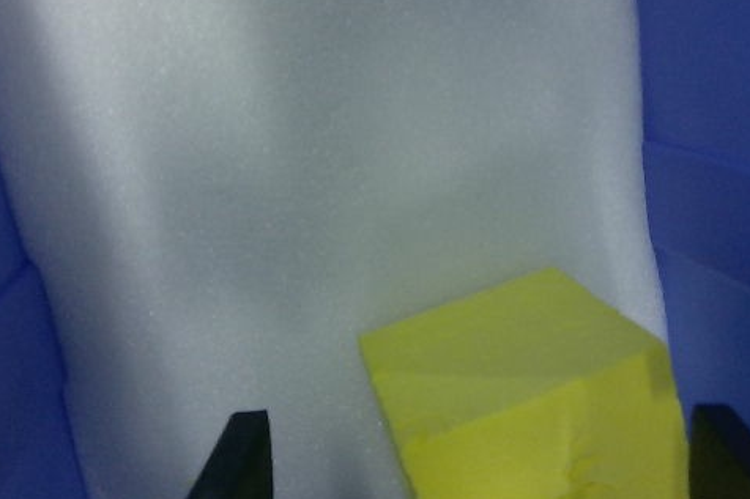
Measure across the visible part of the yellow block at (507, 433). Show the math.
Actual span ≈ 6.2 cm
Edge pixels: (401, 458), (676, 396)
Span in pixels = √((676 - 401)² + (458 - 396)²) = 282 px
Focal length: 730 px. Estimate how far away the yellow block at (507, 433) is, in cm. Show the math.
Depth = focal length × actual span / span in pixels = 730 × 6.2 / 282 = 16.0 cm
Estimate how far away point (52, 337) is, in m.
0.188
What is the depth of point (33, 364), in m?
0.175
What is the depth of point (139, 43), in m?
0.184
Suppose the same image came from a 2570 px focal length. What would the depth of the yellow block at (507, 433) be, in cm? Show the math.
Depth = focal length × actual span / span in pixels = 2570 × 6.2 / 282 = 56.5 cm
